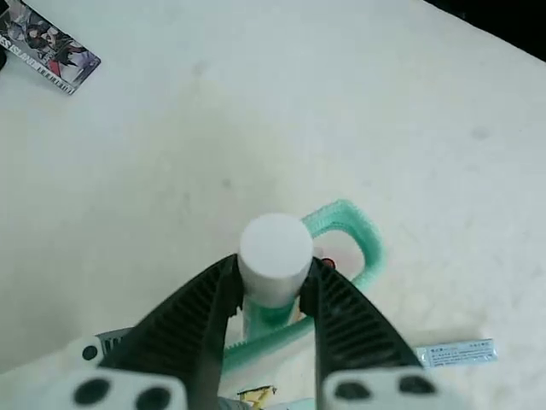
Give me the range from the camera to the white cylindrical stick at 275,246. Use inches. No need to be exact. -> About 5in
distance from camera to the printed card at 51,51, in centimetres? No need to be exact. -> About 40cm
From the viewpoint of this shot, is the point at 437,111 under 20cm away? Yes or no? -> No
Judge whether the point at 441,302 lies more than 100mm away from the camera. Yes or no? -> Yes
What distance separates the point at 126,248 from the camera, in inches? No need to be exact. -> About 14in
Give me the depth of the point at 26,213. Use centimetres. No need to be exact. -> About 37cm
